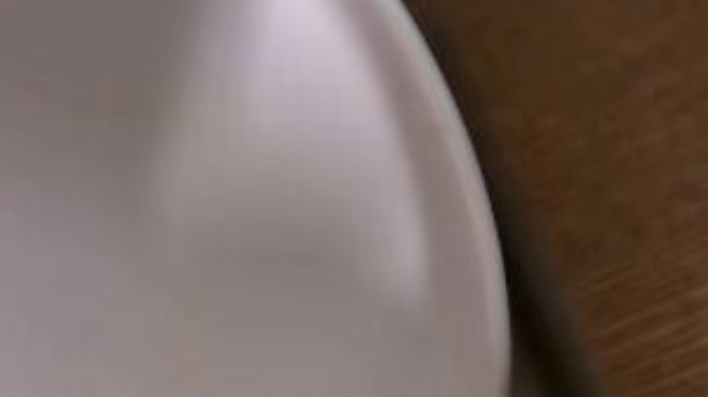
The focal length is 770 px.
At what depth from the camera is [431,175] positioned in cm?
14.2

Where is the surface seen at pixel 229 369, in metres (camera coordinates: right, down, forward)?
(-0.026, 0.037, 0.168)

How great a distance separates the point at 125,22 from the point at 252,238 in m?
0.051

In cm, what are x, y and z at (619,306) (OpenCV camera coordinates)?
(4.9, 2.0, 13.5)

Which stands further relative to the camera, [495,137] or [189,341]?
[189,341]

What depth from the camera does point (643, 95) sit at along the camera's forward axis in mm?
131

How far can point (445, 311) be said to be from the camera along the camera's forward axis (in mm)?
144

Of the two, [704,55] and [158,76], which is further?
[158,76]

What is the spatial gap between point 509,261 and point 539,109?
0.097 feet

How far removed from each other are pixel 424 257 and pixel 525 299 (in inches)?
0.82

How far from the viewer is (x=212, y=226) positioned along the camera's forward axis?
166mm

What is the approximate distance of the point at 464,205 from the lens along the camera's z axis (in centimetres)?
14.0

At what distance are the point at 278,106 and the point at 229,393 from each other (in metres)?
0.062

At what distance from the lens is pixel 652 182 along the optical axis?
131mm

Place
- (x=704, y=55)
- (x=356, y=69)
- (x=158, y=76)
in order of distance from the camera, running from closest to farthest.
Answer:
(x=704, y=55)
(x=356, y=69)
(x=158, y=76)

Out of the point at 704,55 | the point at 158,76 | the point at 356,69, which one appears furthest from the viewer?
the point at 158,76

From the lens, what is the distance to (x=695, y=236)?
0.420ft

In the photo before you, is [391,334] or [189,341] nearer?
[391,334]

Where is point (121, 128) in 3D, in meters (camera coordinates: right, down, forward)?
(-0.048, -0.015, 0.172)

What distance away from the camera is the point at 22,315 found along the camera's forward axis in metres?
0.190

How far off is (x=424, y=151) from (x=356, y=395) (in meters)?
0.052

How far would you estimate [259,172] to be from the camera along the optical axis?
0.159 metres

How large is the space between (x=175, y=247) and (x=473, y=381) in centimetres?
7.0
